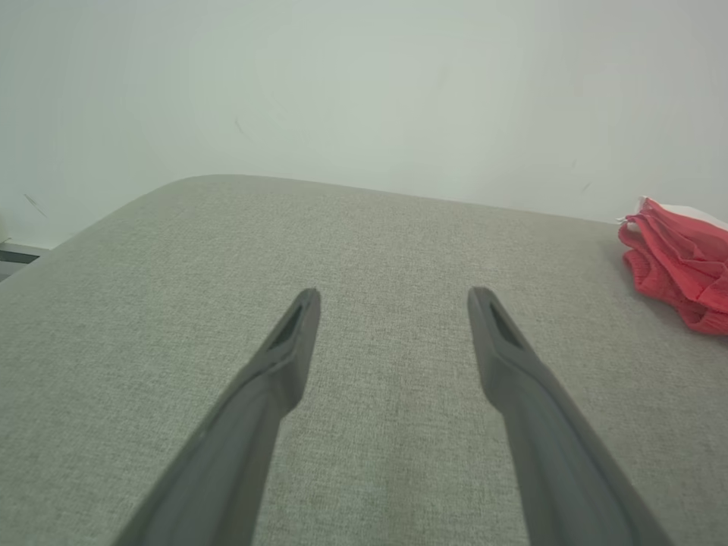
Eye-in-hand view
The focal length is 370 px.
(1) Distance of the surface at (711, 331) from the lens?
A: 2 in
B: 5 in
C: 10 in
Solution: C
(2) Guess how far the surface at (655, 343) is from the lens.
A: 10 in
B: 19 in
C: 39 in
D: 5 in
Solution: A
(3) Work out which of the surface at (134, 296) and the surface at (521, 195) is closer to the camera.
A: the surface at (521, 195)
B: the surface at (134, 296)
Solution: B
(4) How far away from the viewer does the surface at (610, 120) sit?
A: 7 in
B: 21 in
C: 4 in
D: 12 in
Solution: B
